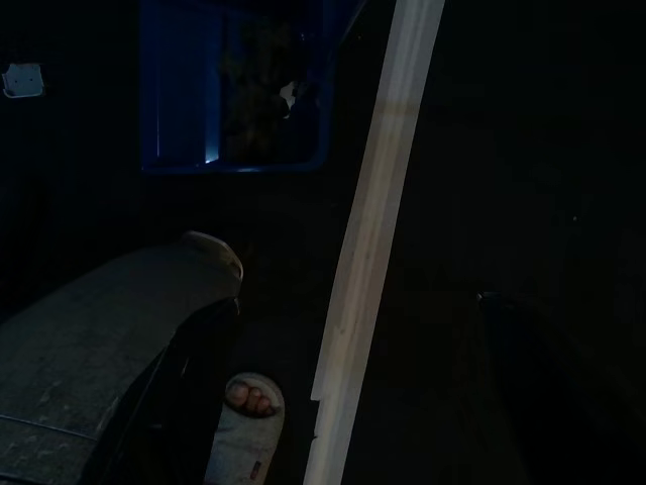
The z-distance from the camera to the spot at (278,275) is 583mm.
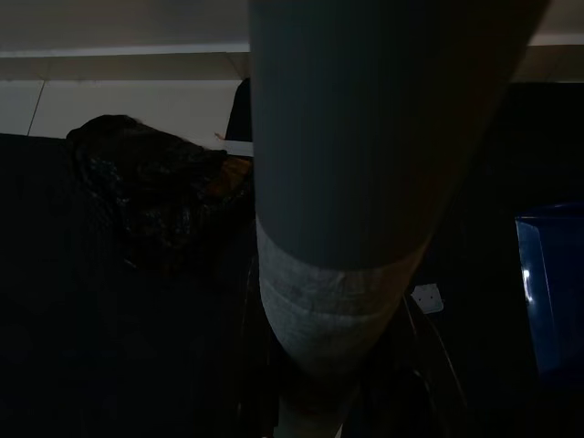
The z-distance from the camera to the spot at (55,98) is 856mm.
